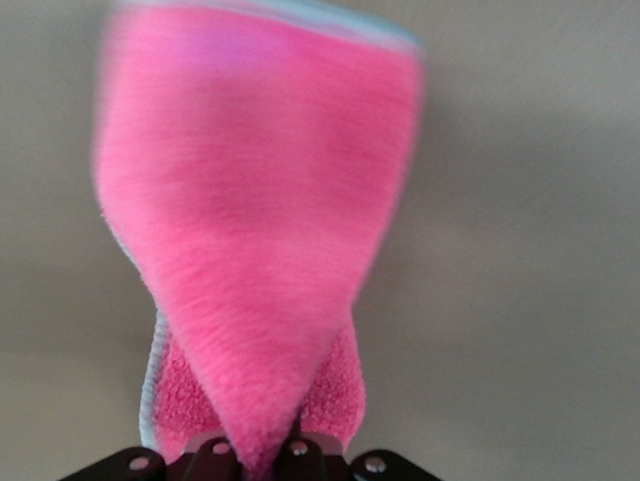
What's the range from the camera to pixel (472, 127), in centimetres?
Looks like 15.9 cm.
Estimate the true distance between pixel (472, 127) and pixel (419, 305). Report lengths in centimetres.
Around 6.9 cm, point to point.
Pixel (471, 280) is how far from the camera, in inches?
That's 7.1 in.
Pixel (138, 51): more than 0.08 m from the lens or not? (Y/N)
Y
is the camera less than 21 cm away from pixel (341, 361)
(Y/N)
Y
